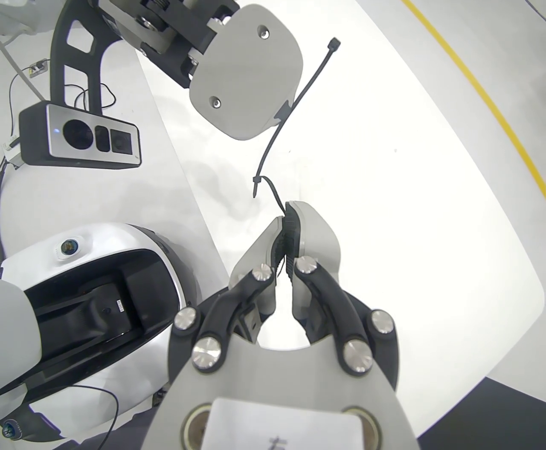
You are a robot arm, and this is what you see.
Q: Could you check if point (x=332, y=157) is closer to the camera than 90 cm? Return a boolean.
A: true
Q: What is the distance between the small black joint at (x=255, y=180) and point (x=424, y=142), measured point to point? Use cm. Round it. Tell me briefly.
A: Point (x=424, y=142) lies at a distance from the small black joint at (x=255, y=180) of about 38 cm.
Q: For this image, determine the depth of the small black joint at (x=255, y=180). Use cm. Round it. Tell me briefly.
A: In camera coordinates, the small black joint at (x=255, y=180) has a depth of 37 cm.
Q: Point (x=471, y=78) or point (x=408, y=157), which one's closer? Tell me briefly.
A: Of point (x=408, y=157) and point (x=471, y=78), the camera is closer to point (x=408, y=157).
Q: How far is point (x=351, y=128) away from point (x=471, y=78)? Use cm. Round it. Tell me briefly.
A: The Euclidean distance from point (x=351, y=128) to point (x=471, y=78) measures 190 cm.
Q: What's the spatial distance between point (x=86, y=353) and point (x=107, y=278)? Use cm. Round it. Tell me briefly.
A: Point (x=86, y=353) and point (x=107, y=278) sit about 23 cm from each other.
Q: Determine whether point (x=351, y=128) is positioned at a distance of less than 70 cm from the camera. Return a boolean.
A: true
